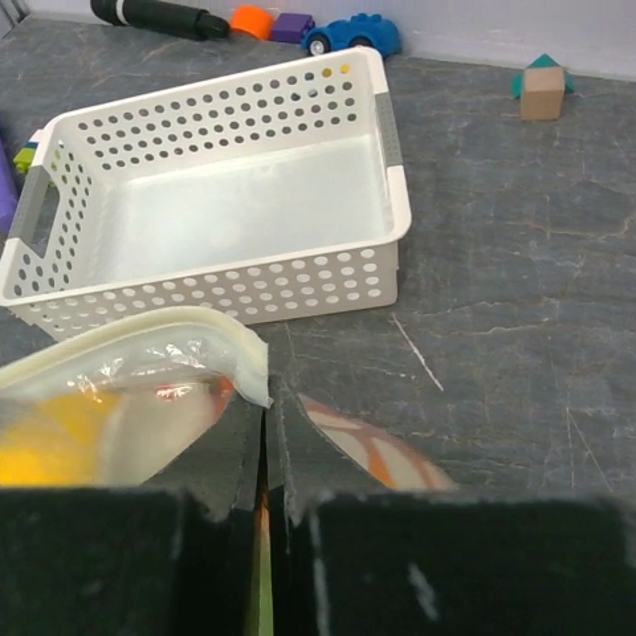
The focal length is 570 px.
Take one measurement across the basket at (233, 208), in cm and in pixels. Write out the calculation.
True span ≈ 29.4 cm
Edges: (12, 228), (403, 172)
Apparent span = √((403 − 12)² + (228 − 172)²) = 395 px
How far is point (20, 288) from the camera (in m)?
0.424
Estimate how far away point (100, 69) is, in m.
0.702
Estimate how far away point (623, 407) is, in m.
0.342
